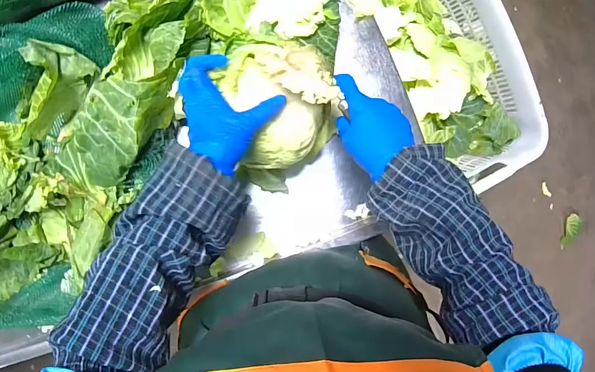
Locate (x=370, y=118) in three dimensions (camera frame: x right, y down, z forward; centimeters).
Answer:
(7.7, -7.2, 40.1)

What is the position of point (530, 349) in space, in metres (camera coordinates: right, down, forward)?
(0.189, 0.125, 0.244)

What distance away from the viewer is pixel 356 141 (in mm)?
414

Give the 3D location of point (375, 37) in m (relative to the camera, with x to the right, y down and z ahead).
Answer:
(0.122, -0.234, 0.558)

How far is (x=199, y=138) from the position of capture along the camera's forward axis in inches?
15.24

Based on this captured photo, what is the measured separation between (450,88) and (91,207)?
753mm

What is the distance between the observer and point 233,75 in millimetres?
404

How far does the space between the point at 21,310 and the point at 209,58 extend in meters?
0.454

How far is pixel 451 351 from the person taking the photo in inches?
8.74

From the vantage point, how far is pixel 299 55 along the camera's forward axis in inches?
16.15

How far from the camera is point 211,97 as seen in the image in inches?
15.32

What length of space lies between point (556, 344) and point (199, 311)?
392 millimetres

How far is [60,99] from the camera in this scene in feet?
1.530

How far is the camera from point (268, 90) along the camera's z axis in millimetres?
413

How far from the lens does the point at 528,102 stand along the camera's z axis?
2.598 feet
